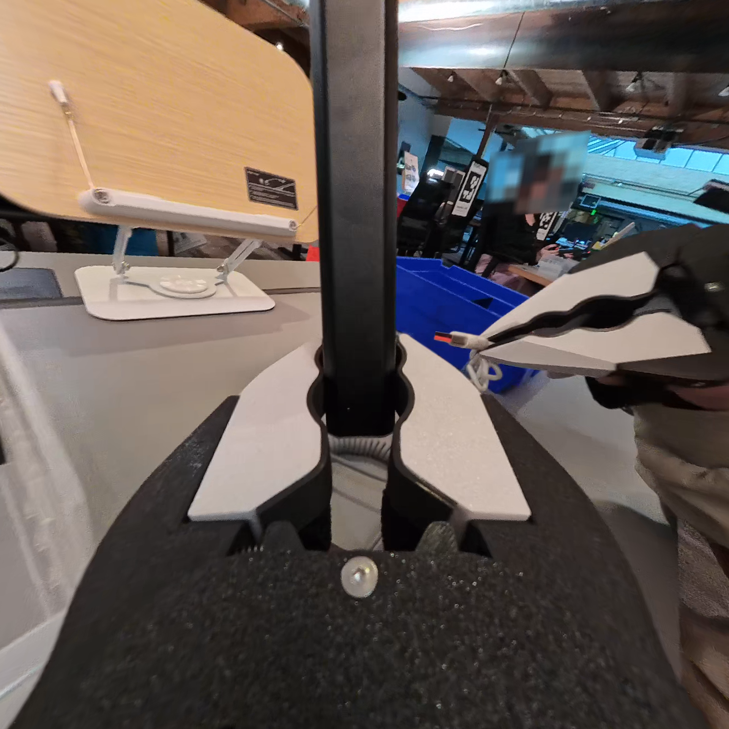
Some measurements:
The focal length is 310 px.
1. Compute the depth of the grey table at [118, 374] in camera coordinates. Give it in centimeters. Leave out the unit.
27.9
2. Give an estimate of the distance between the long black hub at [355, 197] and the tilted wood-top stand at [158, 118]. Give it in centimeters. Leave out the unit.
35.9
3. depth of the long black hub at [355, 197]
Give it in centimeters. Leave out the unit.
8.8
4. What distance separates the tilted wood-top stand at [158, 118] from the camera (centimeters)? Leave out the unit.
30.7
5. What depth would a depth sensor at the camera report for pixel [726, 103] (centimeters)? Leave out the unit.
453.8
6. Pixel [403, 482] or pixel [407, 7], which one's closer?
pixel [403, 482]
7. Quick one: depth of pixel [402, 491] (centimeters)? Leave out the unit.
7.1
